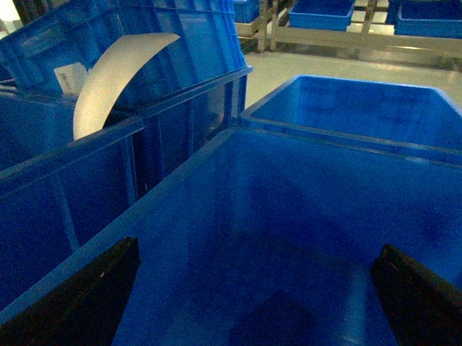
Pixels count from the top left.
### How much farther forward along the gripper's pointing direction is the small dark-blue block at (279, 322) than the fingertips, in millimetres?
114 mm

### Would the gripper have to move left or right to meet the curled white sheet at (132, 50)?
left

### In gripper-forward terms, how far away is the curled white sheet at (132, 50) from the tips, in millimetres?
312 mm

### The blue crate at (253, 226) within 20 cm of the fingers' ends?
no

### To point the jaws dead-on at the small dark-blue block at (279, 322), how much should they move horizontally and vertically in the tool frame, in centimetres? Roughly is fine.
right 4 cm; down 22 cm

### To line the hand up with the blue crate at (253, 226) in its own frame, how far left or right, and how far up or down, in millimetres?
right 16 mm; down 204 mm

